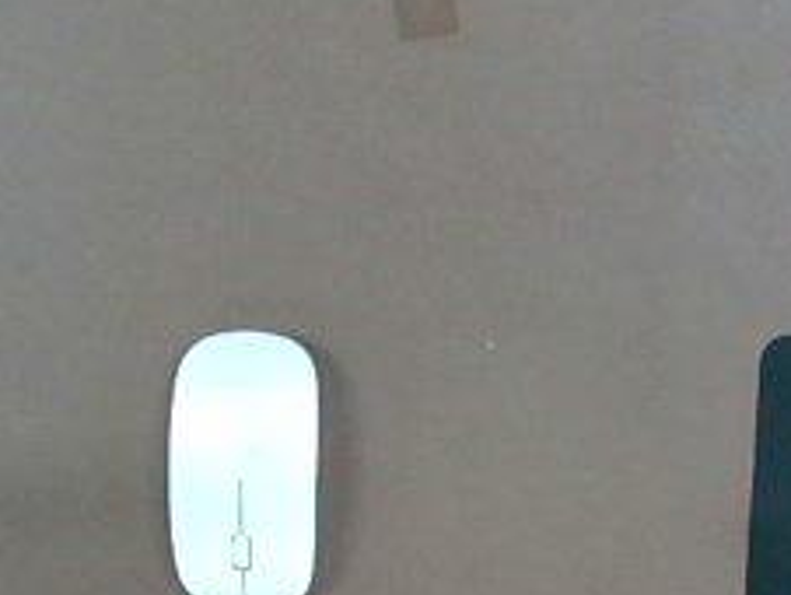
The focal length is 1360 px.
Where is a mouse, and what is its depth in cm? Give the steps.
Location: (246, 390)
Edge pixels: (169, 470), (316, 470)
Size in pixels = 316 - 169 = 147 px
Actual size ≈ 5.8 cm
Distance from the camera = focal length * actual size / size in pixels = 1360 * 5.8 / 147 = 53.7 cm
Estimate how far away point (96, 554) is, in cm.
55.3
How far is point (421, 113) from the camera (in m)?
0.530
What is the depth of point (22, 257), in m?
0.537
